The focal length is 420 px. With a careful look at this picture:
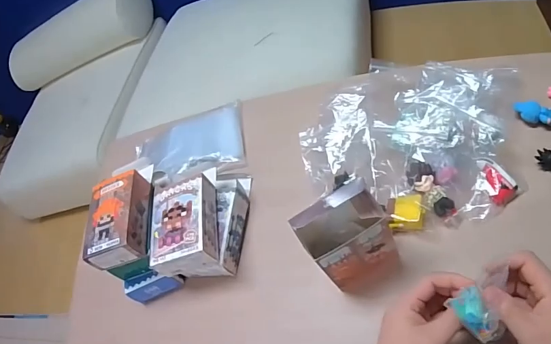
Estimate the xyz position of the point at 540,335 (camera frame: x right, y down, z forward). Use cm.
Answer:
(22.3, 13.6, 28.3)

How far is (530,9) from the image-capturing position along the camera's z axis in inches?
64.52

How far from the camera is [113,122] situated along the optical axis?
176.2 cm

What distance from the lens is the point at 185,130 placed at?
711 millimetres

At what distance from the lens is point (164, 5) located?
7.096 feet

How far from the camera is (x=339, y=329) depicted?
44.1cm

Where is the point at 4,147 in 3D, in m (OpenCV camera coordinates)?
(-2.433, -0.324, 3.158)

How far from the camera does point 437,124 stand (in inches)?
18.92

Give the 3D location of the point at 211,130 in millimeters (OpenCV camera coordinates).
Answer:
(-106, -70, 687)

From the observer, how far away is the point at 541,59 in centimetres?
57.1

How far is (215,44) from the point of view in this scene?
1595 millimetres

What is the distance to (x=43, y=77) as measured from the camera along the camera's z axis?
6.905 ft
